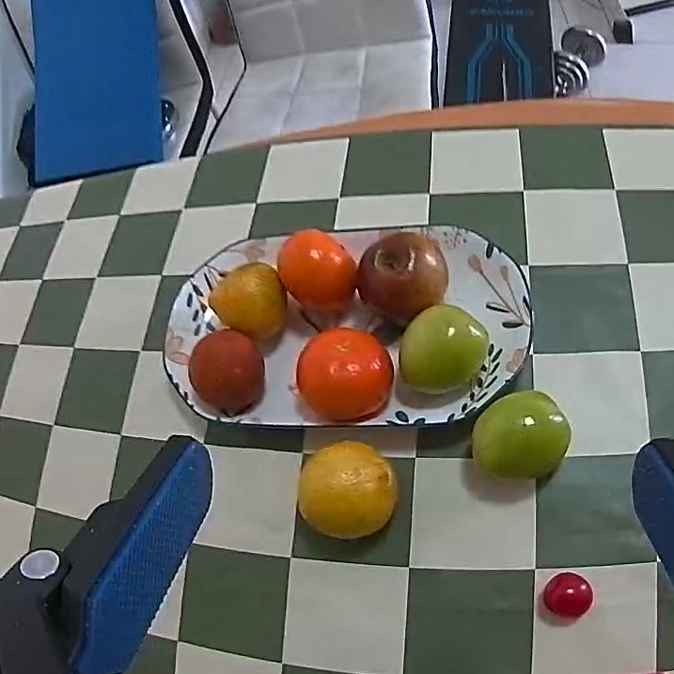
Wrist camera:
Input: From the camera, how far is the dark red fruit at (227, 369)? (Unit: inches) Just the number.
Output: 14
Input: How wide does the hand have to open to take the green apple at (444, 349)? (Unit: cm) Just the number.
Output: 5
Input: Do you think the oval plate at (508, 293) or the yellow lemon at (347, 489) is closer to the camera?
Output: yellow lemon
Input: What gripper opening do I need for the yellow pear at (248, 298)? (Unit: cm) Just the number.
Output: 6
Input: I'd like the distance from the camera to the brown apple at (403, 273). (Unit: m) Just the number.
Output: 0.38
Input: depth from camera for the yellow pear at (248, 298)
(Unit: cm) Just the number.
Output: 39
